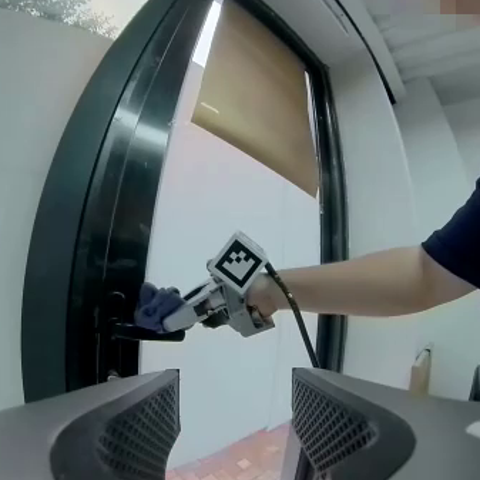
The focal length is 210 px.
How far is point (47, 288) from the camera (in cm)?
23.5
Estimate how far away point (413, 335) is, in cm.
65.5
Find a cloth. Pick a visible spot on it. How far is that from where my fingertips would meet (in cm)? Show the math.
Where the fingertips would meet: pixel (247, 371), depth ≈ 11.0 cm
Cloth: pixel (154, 302), depth ≈ 33.5 cm
Forward = object depth - fingertip depth = 33.5 - 11.0 = 22.5 cm
Right of the fingertips ≈ -13.5 cm
Down from the fingertips ≈ -0.5 cm
Straight-line distance = sqrt(forward^2 + right^2 + down^2) = sqrt(22.5^2 + (-13.5)^2 + (-0.5)^2) = 26.2 cm
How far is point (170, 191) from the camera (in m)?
0.43
